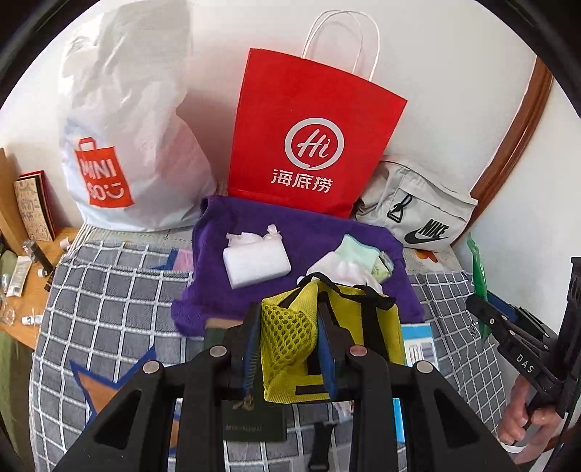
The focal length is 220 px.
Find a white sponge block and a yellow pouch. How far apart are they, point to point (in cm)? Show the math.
White sponge block: at (256, 260), depth ≈ 28.1 cm
Yellow pouch: at (290, 326), depth ≈ 10.1 cm
Gap across the image ≈ 4.8 cm
Depth gap = 28.1 − 10.1 = 18.0 cm
Distance = √(gap across the image² + depth gap²) = √(4.8² + 18.0²) = 18.6 cm
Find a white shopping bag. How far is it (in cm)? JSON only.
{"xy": [127, 145], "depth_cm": 16.5}
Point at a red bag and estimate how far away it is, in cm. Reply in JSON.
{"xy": [316, 145], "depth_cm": 28.6}
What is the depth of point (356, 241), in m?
0.372
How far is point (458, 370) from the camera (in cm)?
27.7
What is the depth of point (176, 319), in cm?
20.7
